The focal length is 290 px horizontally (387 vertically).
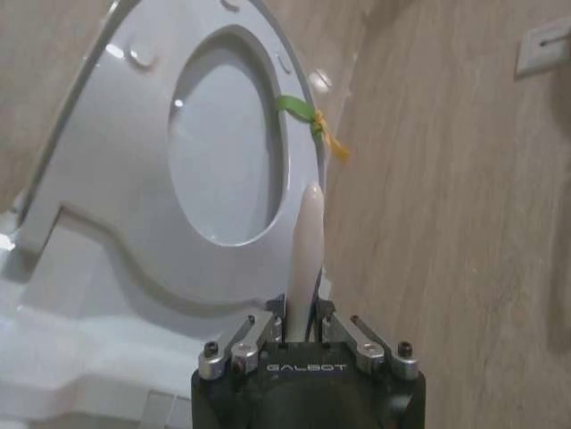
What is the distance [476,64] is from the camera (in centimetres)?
76.9

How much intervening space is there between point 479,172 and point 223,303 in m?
0.619

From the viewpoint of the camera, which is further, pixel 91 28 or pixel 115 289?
pixel 91 28

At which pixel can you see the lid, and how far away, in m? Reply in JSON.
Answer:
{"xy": [213, 152], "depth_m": 0.493}

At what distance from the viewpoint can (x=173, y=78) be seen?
0.384m

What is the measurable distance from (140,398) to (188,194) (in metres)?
0.222

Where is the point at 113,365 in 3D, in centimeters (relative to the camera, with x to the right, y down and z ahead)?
(-20.6, 13.5, 33.9)

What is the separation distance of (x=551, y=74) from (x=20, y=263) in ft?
3.127

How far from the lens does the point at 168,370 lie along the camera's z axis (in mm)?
378

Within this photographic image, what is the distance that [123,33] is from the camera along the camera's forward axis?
1.141 ft

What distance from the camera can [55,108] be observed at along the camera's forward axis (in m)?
0.590

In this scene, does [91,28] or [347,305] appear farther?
[347,305]

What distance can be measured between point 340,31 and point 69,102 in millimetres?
1031

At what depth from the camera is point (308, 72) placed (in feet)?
3.375

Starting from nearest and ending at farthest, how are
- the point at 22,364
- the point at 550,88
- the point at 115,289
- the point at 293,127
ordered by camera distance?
the point at 22,364, the point at 115,289, the point at 293,127, the point at 550,88

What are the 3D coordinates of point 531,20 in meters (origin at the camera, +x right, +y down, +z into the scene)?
(0.587, -0.346, 0.698)

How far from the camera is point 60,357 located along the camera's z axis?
0.310 metres

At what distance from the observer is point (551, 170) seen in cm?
57.2
